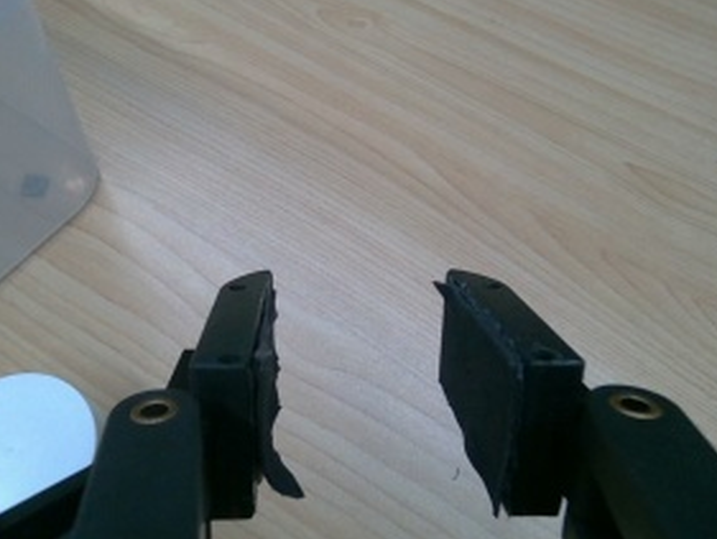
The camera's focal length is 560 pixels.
Does the camera see the white disc from a shorter distance than the surface at column 315, row 481? Answer yes or no. Don't guess: give "can't see it" if it isn't shown.
Yes.

From the camera, how far is the surface at column 350, row 195?
Approx. 9.6 inches.

